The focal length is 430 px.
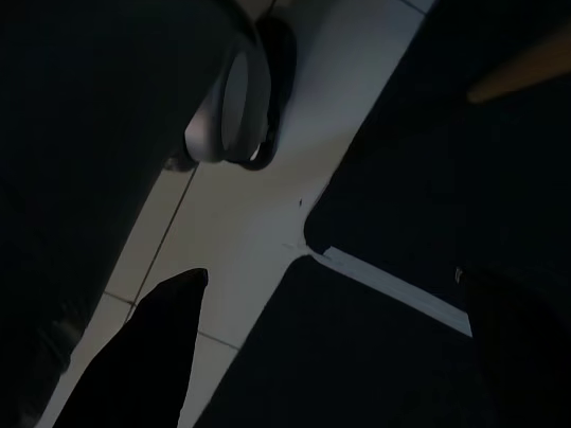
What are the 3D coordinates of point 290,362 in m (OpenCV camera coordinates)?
(0.009, 0.252, 0.734)

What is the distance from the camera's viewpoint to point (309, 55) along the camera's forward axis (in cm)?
56.0

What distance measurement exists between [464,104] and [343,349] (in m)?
0.430

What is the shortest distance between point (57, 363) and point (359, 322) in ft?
2.083

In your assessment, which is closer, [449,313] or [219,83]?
[219,83]

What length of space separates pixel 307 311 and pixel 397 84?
1.234 ft

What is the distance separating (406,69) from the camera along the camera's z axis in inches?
22.28

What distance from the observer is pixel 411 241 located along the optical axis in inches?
25.50

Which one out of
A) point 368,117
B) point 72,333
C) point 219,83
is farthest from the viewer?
point 368,117

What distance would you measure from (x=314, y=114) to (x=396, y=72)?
12.4cm

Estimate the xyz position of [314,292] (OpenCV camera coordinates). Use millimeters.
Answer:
(46, 124, 686)

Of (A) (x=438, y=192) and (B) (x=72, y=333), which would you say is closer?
(B) (x=72, y=333)

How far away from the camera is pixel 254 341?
0.722 meters

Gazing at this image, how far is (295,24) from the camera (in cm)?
54.5

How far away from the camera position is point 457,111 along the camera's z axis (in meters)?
0.584

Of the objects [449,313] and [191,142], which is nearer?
[191,142]

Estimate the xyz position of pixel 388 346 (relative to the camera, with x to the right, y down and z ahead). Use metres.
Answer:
(0.172, 0.221, 0.718)

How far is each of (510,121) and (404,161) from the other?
0.512 ft

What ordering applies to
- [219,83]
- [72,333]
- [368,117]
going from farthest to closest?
[368,117] > [219,83] > [72,333]

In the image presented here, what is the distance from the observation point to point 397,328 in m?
0.705

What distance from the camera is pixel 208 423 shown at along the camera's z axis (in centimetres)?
78.3

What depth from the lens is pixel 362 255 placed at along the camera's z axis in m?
0.658

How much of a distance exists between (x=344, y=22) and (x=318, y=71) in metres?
0.069
